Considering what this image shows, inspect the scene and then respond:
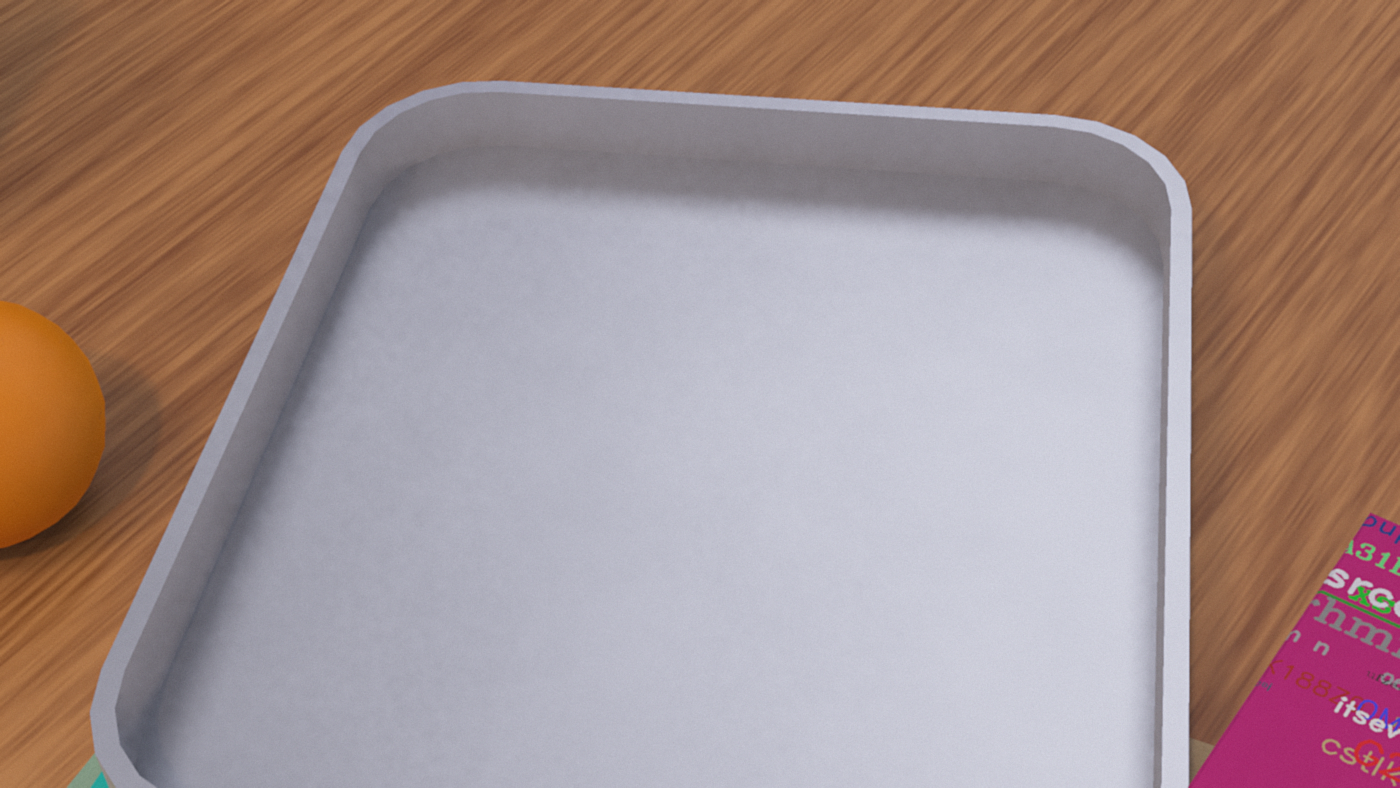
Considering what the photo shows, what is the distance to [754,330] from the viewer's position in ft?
1.782

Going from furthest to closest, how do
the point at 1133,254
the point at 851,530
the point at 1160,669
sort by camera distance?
the point at 1133,254 → the point at 851,530 → the point at 1160,669

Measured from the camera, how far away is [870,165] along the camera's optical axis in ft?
1.926

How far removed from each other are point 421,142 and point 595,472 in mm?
136

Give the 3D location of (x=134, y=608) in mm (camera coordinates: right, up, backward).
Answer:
(-123, -47, -461)

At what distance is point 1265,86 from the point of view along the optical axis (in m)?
0.612

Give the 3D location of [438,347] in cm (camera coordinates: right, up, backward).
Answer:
(-6.7, 1.2, -54.4)

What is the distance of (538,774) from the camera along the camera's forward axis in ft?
1.467

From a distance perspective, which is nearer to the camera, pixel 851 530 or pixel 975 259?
pixel 851 530

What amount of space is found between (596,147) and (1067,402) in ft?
0.528

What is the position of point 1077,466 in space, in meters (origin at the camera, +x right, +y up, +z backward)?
(0.090, -0.017, -0.503)

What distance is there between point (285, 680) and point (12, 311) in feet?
0.357

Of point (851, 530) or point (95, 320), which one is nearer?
point (851, 530)

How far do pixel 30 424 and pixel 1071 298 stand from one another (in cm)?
25.8

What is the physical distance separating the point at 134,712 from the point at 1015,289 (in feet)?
0.801

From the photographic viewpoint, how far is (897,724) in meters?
0.452

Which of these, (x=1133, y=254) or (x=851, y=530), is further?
(x=1133, y=254)

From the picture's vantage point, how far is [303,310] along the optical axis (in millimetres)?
540

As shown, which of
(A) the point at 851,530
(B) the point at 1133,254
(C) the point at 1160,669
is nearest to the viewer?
(C) the point at 1160,669

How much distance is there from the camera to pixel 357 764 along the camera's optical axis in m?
0.451

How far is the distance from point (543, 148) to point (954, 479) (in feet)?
0.560

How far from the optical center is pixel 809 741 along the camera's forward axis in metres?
0.450

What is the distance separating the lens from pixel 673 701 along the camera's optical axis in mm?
459
